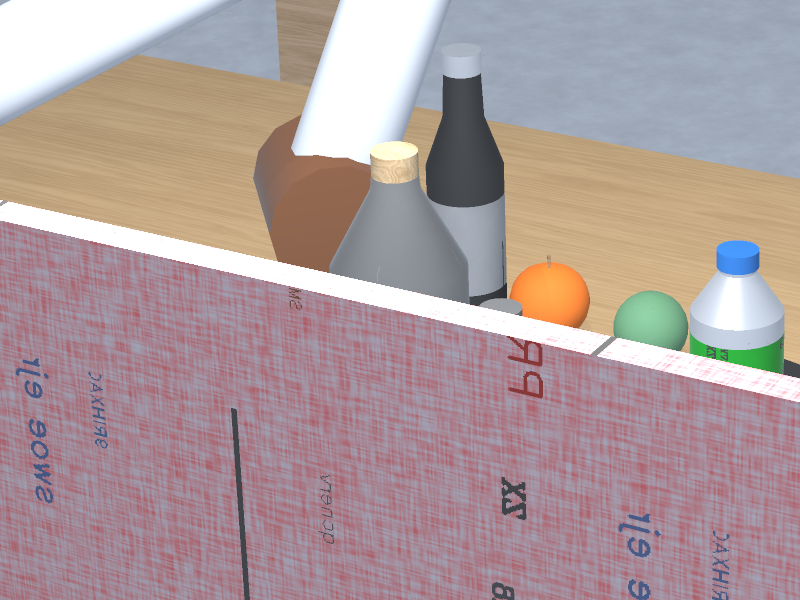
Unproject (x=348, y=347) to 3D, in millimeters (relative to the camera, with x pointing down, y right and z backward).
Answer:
(22, -24, -1343)

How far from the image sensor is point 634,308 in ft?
7.211

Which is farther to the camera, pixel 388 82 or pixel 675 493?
pixel 388 82

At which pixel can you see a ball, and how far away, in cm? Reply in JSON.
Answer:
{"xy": [652, 320], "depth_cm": 219.0}

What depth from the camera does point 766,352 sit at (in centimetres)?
204.5

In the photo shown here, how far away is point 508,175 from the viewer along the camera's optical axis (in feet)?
8.415

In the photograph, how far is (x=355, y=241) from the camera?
5.993 ft

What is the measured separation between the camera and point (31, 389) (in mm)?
1463

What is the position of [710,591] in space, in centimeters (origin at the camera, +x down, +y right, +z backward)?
(12.9, 13.7, -128.9)

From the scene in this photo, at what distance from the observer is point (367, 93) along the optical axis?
2038mm

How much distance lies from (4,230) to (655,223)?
1110 mm

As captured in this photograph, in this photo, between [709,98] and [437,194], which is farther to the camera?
[709,98]

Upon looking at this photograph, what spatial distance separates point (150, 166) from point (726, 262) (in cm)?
74.1

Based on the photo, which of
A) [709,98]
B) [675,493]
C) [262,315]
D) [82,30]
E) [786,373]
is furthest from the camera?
[709,98]

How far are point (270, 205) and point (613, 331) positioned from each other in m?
0.348

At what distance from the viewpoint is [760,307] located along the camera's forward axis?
2.037 metres

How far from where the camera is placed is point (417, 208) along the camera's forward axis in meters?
1.818

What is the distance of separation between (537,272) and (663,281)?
15.2cm
